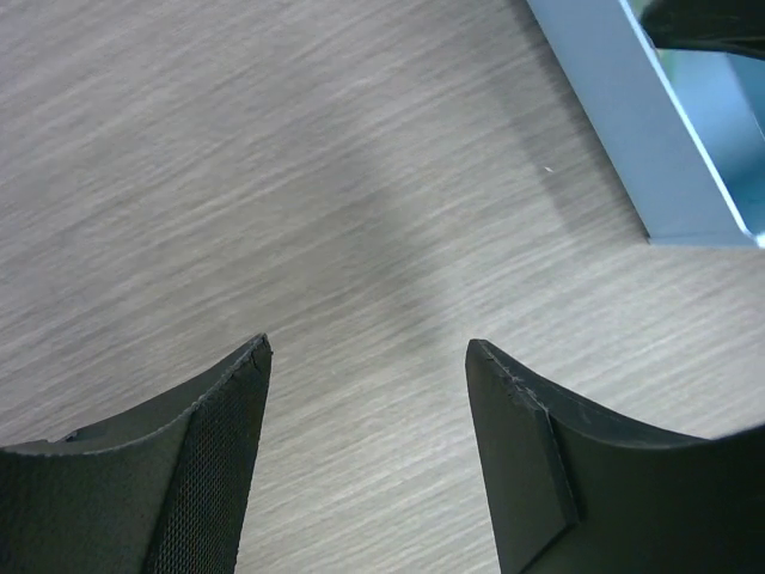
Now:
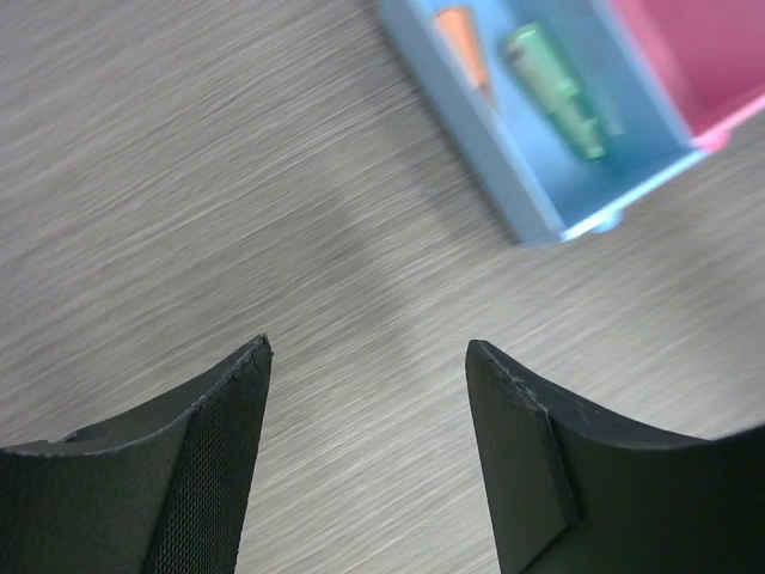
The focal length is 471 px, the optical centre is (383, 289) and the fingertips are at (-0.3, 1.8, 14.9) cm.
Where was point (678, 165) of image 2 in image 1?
out of view
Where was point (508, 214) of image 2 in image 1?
[643, 202]
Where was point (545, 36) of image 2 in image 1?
out of view
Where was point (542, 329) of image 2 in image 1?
[667, 341]
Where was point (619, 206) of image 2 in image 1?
out of view
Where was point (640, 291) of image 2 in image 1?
out of view
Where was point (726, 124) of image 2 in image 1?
out of view
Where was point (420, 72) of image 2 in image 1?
[548, 20]
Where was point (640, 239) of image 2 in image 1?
out of view
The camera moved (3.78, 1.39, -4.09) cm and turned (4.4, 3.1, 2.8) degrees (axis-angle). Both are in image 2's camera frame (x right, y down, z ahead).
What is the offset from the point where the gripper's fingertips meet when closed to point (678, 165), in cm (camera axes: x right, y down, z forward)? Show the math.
Same point in image 1: out of view, so can't triangulate
Depth by eye ≈ 20.8 cm
Right of the camera ≈ 13.2 cm
Down from the camera ≈ -5.6 cm
Offset = (right, down, depth) − fingertips = (13.2, -5.6, 20.8) − (-0.3, 1.8, 14.9) = (13.5, -7.4, 5.9) cm
Between the fingers? no
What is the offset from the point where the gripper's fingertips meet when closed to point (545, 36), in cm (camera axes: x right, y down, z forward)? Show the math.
Same point in image 1: out of view, so can't triangulate
Depth by eye ≈ 26.0 cm
Right of the camera ≈ 9.1 cm
Down from the camera ≈ -14.2 cm
Offset = (right, down, depth) − fingertips = (9.1, -14.2, 26.0) − (-0.3, 1.8, 14.9) = (9.4, -16.0, 11.1) cm
Between the fingers? no
